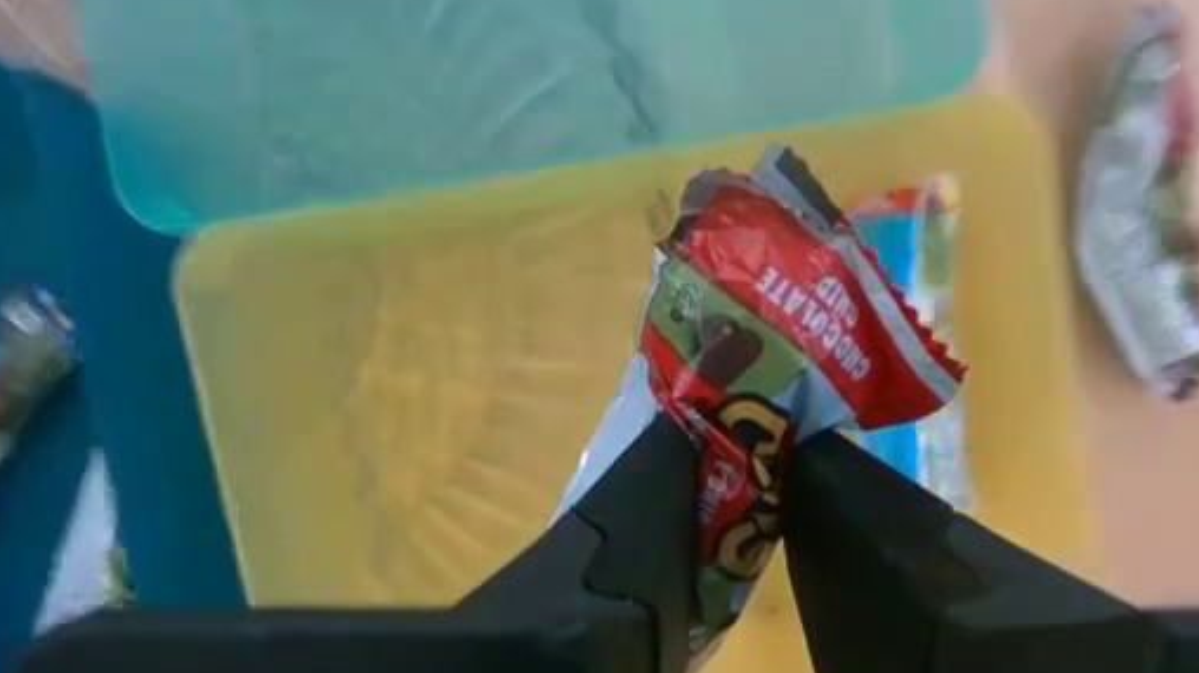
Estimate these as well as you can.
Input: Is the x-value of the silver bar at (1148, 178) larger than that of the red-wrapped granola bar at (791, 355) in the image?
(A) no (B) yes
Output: B
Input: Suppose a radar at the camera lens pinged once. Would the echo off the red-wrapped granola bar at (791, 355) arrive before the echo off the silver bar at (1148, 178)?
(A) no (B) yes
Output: B
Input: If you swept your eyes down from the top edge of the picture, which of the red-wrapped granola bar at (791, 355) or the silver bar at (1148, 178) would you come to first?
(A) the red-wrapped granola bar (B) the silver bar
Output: B
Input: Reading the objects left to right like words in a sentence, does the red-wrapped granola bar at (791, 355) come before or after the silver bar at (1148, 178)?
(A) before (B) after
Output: A
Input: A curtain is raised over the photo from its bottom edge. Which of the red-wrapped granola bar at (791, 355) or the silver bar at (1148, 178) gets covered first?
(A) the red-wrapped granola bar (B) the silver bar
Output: A
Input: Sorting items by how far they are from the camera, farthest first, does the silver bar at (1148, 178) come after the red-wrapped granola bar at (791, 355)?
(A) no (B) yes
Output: A
